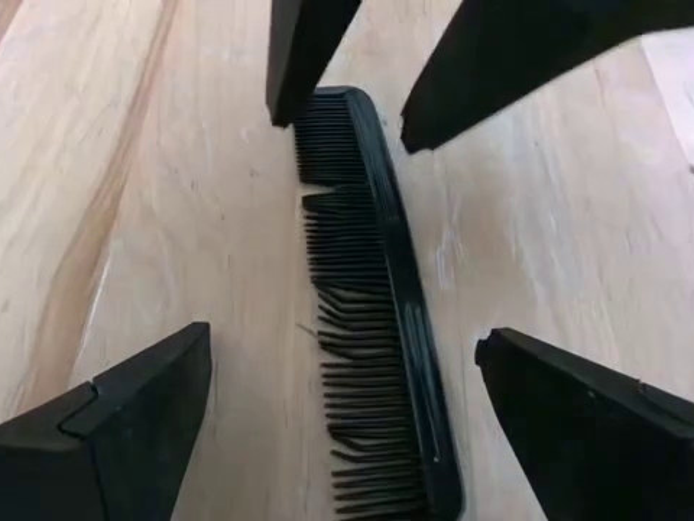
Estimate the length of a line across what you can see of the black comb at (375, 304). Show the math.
Actual span ≈ 2.7 cm
Opposite edges: (319, 311), (424, 299)
Span in the image = √((424 - 319)² + (311 - 299)²) = 106 px
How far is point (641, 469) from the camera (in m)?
0.06
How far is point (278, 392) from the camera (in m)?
0.11
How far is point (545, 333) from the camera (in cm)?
11.9
